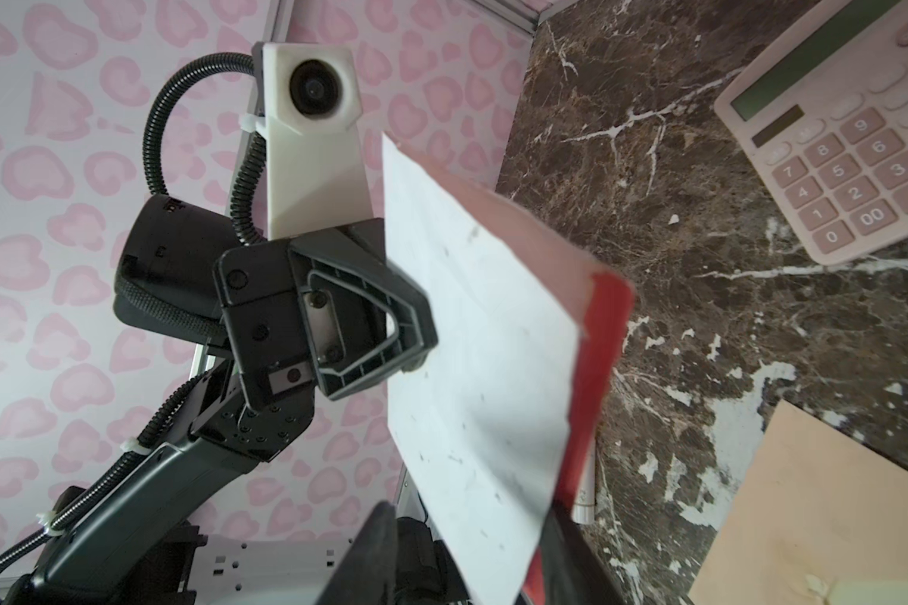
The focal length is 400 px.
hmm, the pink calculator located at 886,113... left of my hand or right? right
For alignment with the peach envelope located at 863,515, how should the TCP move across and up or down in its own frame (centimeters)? 23.4 cm to the right and 14.3 cm down
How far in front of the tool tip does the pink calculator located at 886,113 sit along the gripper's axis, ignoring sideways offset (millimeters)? roughly 190 mm
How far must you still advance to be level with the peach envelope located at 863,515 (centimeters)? roughly 8.0 cm
